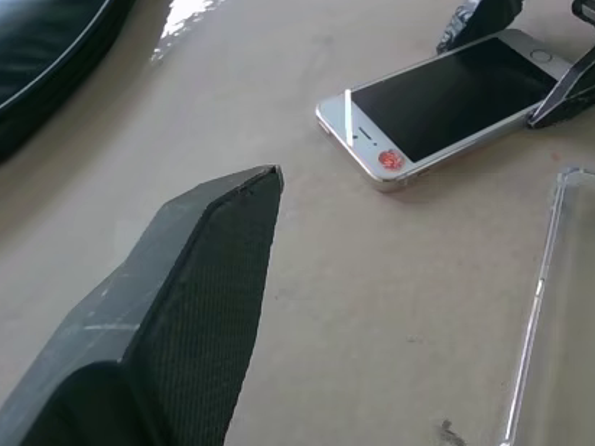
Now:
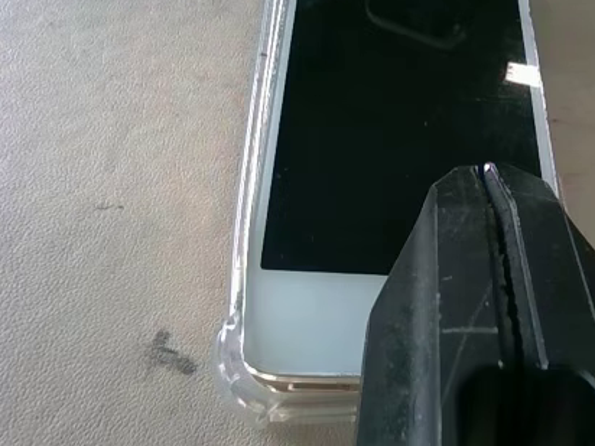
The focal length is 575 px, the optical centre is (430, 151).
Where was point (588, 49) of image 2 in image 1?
out of view
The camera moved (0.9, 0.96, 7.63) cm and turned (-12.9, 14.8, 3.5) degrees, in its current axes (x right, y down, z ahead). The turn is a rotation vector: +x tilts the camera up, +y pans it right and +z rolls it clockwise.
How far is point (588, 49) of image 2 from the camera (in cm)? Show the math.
Match in image 1: out of view, so can't triangulate
Estimated depth ≈ 15.3 cm
